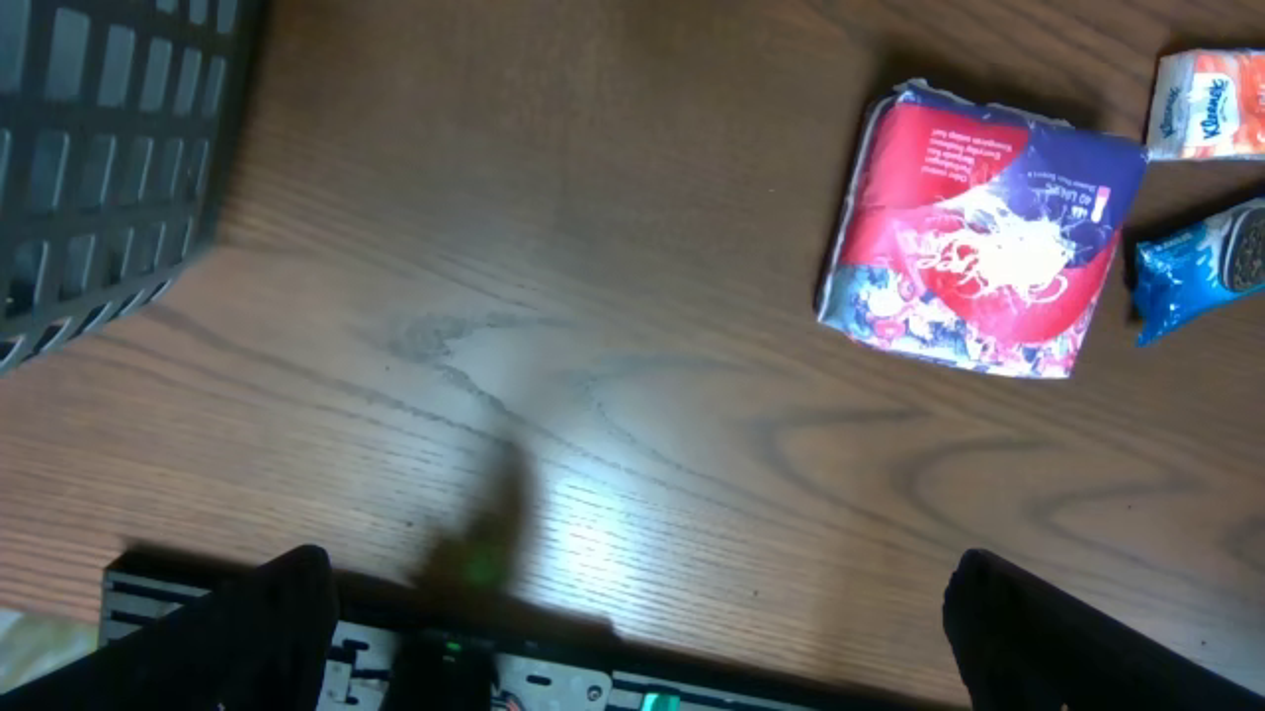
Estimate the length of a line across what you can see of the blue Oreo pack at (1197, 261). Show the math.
Physical size ~ 4.7 cm
Edges: (1184, 229), (1215, 306)
Size in pixels = sqrt((1215 - 1184)**2 + (306 - 229)**2) = 83 px
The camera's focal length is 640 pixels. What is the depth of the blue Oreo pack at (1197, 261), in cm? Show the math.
Depth = focal length * physical size / size in pixels = 640 * 4.7 / 83 = 36.2 cm
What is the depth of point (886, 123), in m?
0.300
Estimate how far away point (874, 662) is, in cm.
43.5
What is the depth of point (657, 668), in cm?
40.9
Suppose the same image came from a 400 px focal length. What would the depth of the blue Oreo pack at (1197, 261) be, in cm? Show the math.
Depth = focal length * physical size / size in pixels = 400 * 4.7 / 83 = 22.7 cm
